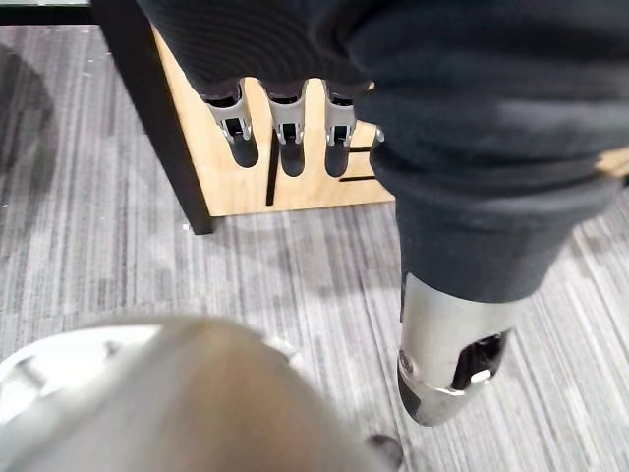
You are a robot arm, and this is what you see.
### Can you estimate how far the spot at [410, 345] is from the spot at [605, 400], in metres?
It comes to 0.877m.

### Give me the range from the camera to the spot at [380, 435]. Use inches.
It's 22.0in away.

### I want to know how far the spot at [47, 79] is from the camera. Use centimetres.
It's roughly 73.6cm from the lens.

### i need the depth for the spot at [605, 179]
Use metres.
I'd say 0.062m.

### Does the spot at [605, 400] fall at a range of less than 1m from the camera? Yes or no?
Yes

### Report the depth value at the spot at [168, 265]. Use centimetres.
Looks like 60.7cm.

